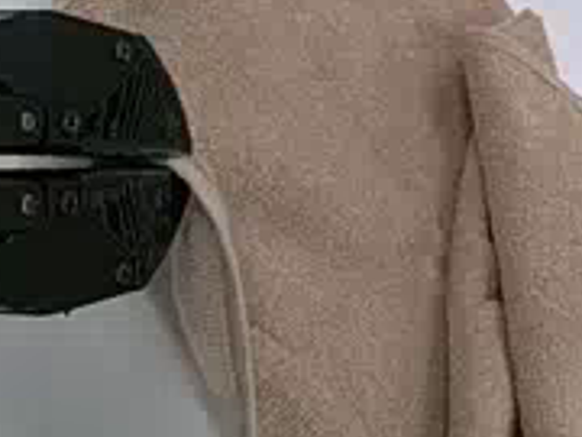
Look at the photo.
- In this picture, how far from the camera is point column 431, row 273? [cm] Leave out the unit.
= 30.3
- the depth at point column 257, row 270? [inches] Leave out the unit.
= 10.3
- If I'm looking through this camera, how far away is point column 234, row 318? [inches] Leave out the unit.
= 9.7
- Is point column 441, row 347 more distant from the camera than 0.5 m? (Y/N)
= N
